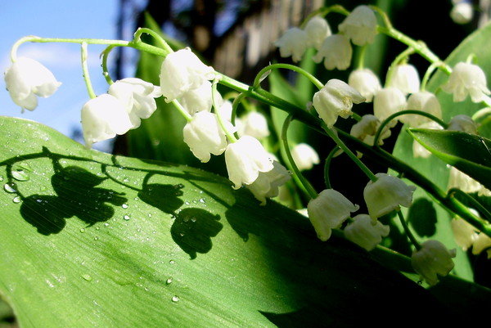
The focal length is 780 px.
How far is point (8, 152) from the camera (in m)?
0.12
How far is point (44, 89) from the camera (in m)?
0.12
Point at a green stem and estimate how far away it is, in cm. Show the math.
Position in the image: (292, 162)
Edges: (283, 123), (312, 198)
Apparent span = sqrt((312 - 283)^2 + (198 - 123)^2) = 80 px
True span: about 1.3 cm
Distance from the camera = focal length * true span / apparent span = 780 * 1.3 / 80 = 12.7 cm
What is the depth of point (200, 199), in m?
0.12
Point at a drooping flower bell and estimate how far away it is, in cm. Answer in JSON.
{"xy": [29, 83], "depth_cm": 11.5}
